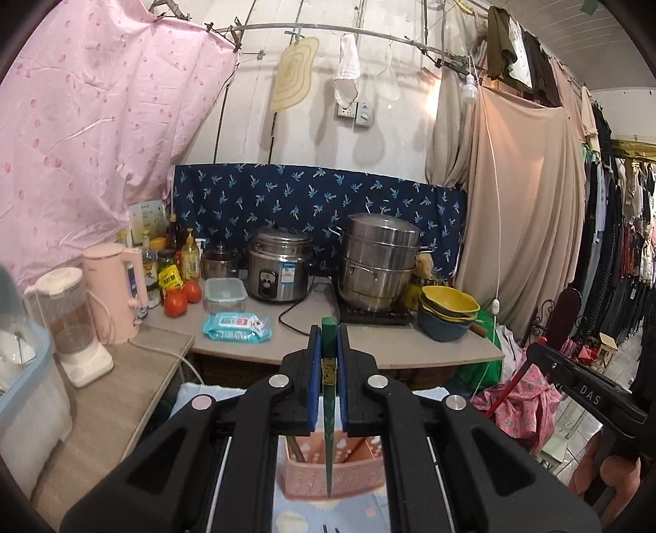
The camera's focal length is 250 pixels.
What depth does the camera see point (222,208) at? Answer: 42.7 inches.
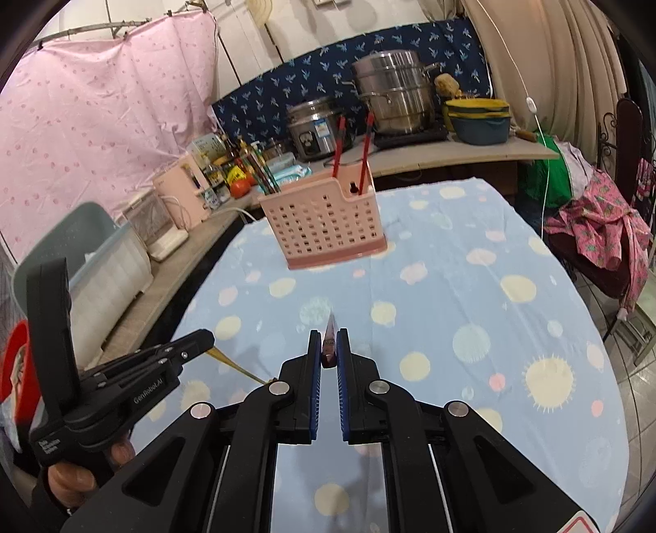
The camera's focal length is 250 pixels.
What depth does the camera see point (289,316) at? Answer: 14.8 inches.
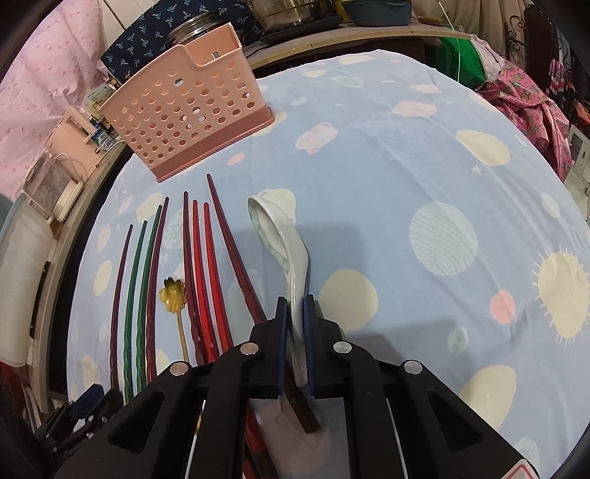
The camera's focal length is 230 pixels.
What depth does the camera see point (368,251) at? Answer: 5.1 inches.
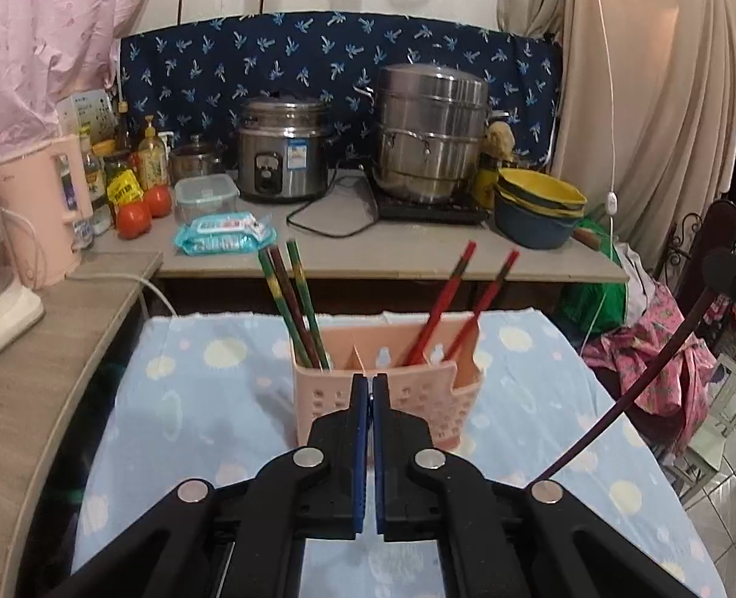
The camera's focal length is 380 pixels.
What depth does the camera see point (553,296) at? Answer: 36.5 inches.
